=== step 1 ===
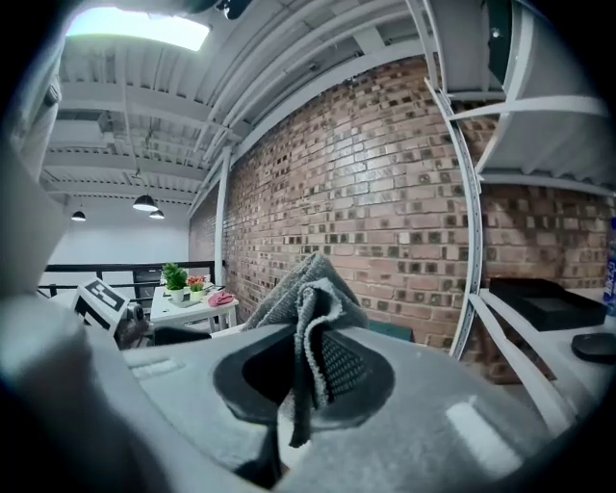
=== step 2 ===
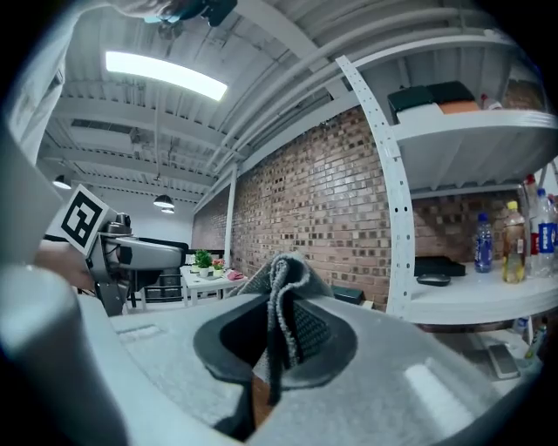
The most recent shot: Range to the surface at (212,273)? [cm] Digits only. 125.8
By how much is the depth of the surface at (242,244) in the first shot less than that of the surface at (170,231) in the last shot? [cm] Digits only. 247.1
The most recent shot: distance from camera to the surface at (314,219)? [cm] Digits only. 112.6
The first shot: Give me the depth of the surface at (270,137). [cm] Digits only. 122.0
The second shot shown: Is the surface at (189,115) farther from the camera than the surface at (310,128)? yes
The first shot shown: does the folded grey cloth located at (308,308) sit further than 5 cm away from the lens yes
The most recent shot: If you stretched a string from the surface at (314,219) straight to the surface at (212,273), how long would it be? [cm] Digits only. 117.4
